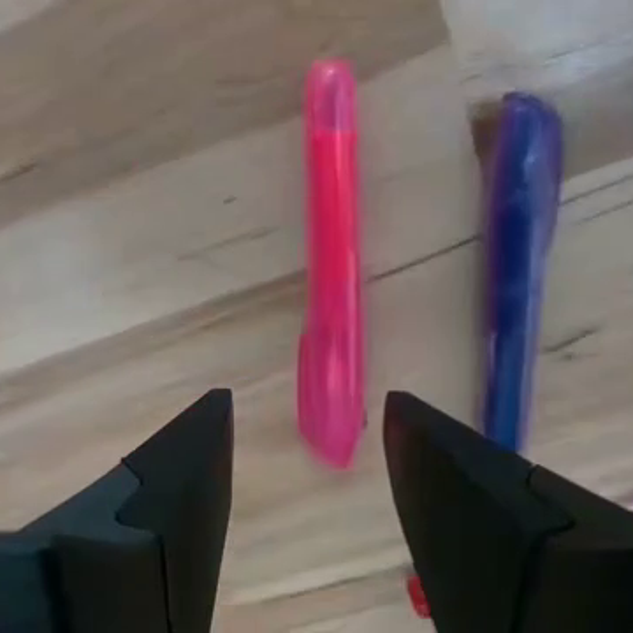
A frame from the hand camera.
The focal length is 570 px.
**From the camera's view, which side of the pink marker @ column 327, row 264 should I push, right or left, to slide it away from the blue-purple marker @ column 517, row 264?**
right

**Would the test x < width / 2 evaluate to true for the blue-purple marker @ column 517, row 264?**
no

